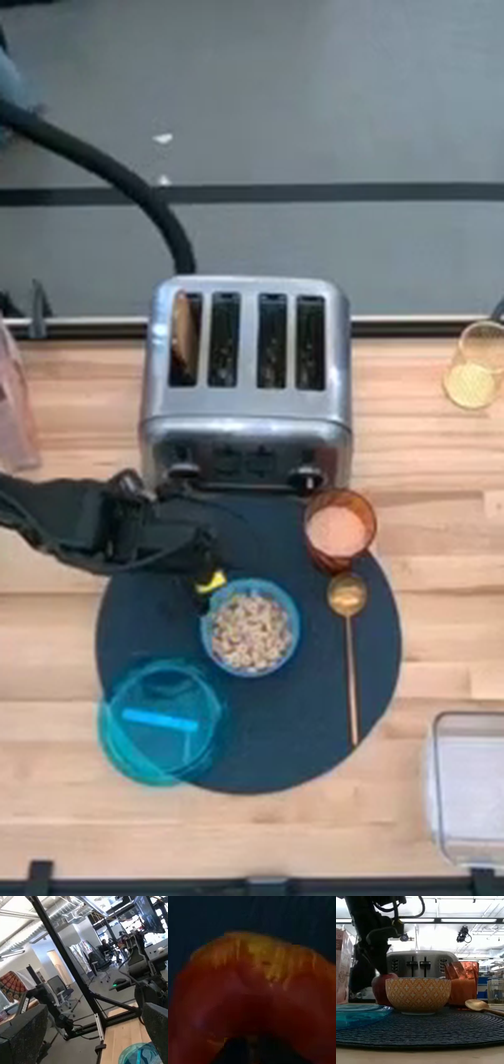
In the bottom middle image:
> So how far away from us is the point at 335,992 in this picture?
~0.11 m.
> Give the depth of the point at 222,969 relative to the camera.
~0.10 m.
> how far is the point at 244,1011 from the point at 283,911 in real life
~0.10 m.
> In this picture, how far from the camera is the red apple @ 258,1016?
~0.10 m.
